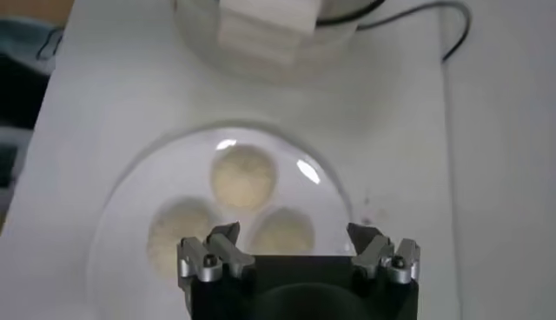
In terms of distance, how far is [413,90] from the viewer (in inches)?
16.38

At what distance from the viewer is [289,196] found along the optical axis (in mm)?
366

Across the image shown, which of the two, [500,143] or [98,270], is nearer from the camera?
[98,270]

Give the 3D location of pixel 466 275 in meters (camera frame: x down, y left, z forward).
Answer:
(0.155, -0.252, 0.384)

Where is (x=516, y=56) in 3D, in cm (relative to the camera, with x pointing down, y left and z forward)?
(-16.3, -36.8, 44.2)

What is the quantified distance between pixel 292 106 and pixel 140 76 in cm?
20.1

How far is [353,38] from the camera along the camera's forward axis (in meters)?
0.415

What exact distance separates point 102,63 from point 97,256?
23.8cm

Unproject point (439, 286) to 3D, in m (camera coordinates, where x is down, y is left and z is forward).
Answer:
(0.167, -0.211, 0.377)

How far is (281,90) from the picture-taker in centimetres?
38.6

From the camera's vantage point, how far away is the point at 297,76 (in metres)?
0.393

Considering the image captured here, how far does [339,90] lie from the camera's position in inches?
15.72

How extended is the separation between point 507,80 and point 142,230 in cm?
55.9

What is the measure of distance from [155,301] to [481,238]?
0.433 metres

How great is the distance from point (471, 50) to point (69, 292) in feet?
2.076

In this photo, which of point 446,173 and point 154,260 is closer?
point 154,260

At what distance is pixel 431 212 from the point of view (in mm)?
393

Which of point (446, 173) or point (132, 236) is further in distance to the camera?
point (446, 173)

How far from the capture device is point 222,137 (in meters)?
0.352

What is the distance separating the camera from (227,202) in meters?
0.353

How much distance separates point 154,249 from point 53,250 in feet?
0.362
